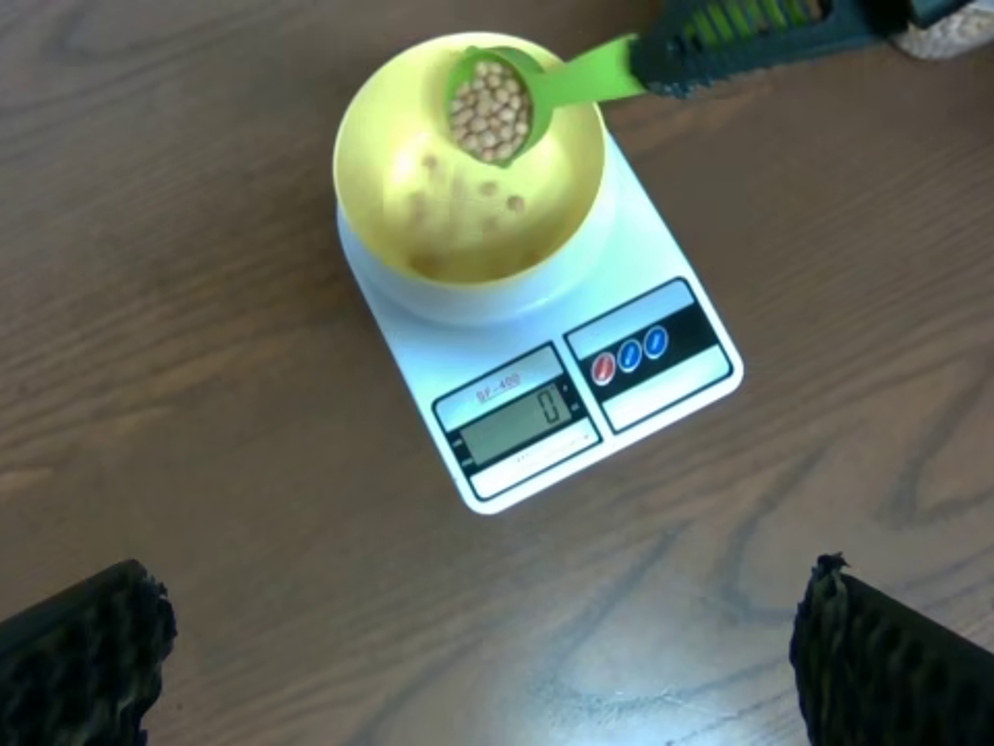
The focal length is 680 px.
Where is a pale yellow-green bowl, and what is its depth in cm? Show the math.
Pixel: (466, 220)
Endpoints: (334, 159), (605, 159)
Apparent size = 605 - 334 = 271 px
Actual size ≈ 11.9 cm
Depth = focal length × actual size / apparent size = 680 × 11.9 / 271 = 29.9 cm
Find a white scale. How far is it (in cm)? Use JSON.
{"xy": [549, 386], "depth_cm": 32.9}
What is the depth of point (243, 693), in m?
0.330
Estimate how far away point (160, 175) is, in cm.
39.4
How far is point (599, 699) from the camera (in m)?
0.316
